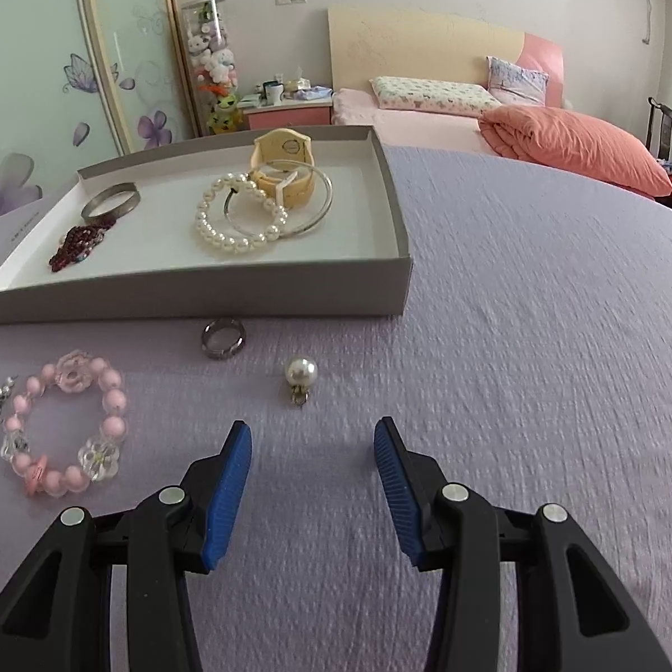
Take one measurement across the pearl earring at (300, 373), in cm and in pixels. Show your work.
True size ≈ 1.6 cm
Opposite edges: (291, 394), (307, 358)
Size in the image = sqrt((307 - 291)^2 + (394 - 358)^2) = 39 px
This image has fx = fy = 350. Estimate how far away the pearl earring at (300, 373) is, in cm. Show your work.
Distance = focal length * true size / size in the image = 350 * 1.6 / 39 = 14.4 cm
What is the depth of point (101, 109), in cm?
98.4
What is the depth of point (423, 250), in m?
0.197
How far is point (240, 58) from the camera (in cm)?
151.9
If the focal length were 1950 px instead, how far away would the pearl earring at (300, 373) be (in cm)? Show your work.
Distance = focal length * true size / size in the image = 1950 * 1.6 / 39 = 80.0 cm
